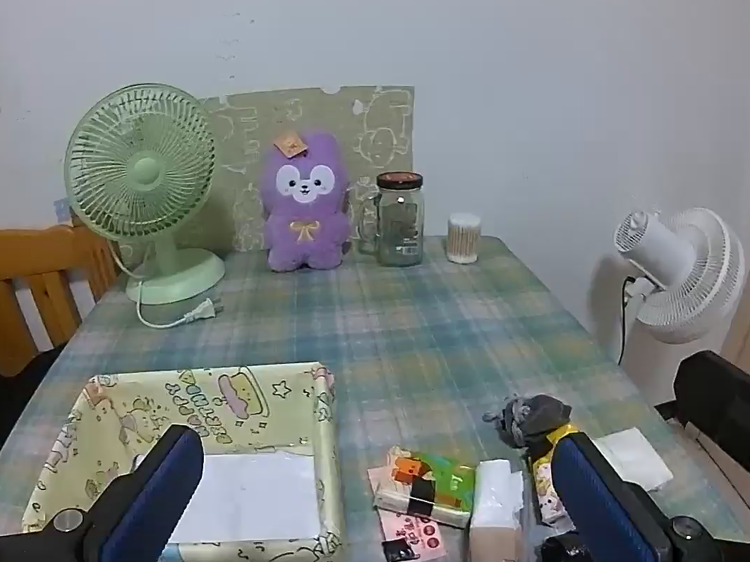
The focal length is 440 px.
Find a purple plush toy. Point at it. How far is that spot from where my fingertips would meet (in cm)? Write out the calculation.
Where the fingertips would meet: pixel (373, 420), depth ≈ 13.1 cm
Purple plush toy: pixel (305, 187), depth ≈ 64.6 cm
Forward = object depth − fingertip depth = 64.6 − 13.1 = 51.5 cm
Right of the fingertips ≈ -10.6 cm
Down from the fingertips ≈ -21.9 cm
Distance = √(forward² + right² + down²) = √(51.5² + (-10.6)² + (-21.9)²) = 57.0 cm
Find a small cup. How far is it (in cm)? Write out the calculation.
Position in the image: (461, 245)
Edges: (460, 263), (465, 213)
Span in pixels = √((465 − 460)² + (263 − 213)²) = 50 px
Real span ≈ 8.3 cm
Depth = focal length × real span ÷ span in pixels = 440 × 8.3 ÷ 50 = 73.0 cm
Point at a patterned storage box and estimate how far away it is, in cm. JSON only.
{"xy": [269, 407], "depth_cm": 32.2}
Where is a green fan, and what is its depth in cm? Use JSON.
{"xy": [140, 159], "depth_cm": 46.6}
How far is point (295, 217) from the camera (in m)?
0.650
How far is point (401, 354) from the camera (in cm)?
49.1
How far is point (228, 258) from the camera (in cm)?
73.9
